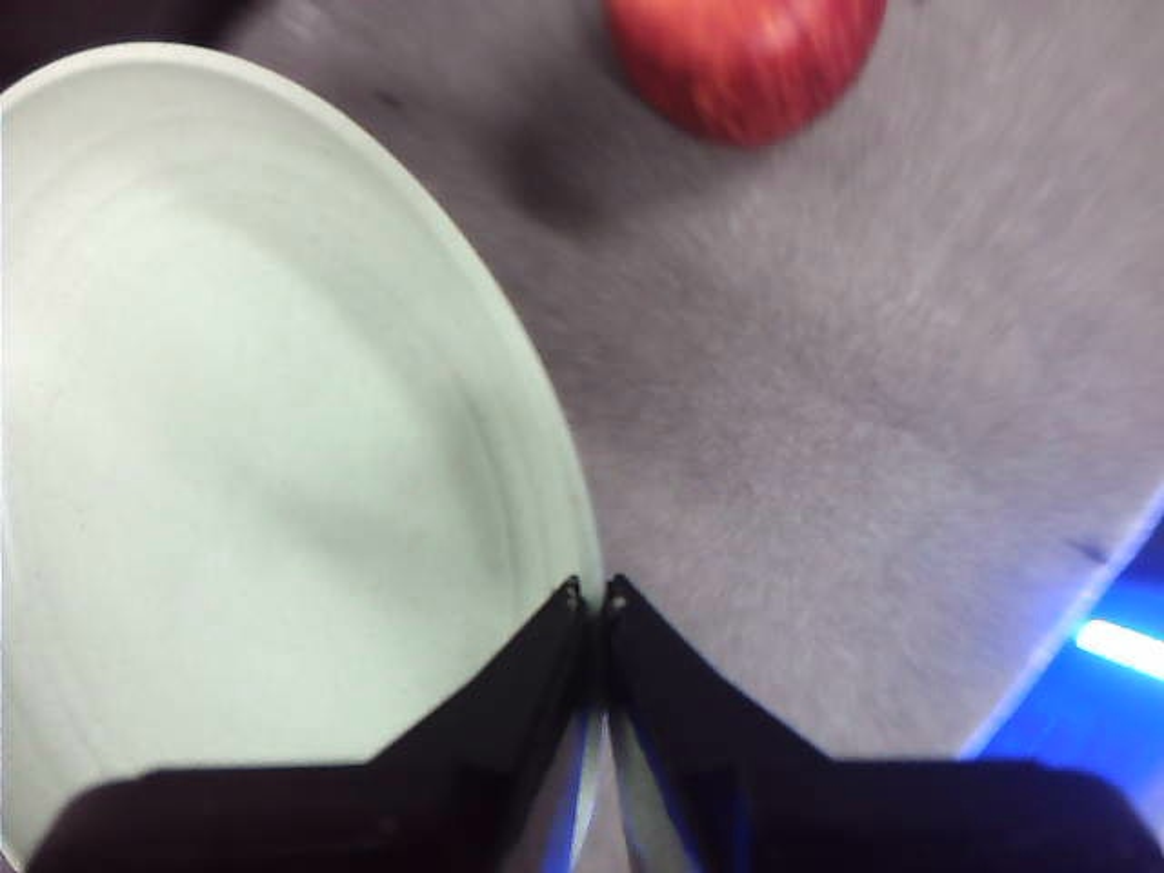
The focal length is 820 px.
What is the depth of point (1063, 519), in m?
0.22
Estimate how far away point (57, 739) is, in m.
0.20
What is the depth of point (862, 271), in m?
0.24
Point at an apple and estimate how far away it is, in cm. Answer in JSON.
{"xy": [741, 71], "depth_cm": 20.5}
